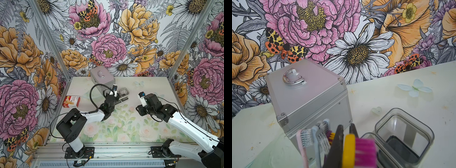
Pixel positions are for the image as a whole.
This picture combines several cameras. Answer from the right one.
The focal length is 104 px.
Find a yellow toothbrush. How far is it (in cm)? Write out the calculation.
Location: (349, 149)
Endpoints: (343, 150), (376, 150)
Size in pixels = 376 - 343 = 33 px
Real size ≈ 2.1 cm
Distance = focal length · real size / size in pixels = 104 · 2.1 / 33 = 6.6 cm
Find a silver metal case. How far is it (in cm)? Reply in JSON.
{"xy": [307, 94], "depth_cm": 23.1}
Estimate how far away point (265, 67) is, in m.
0.428
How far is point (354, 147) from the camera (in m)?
0.066
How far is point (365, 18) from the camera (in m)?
0.402
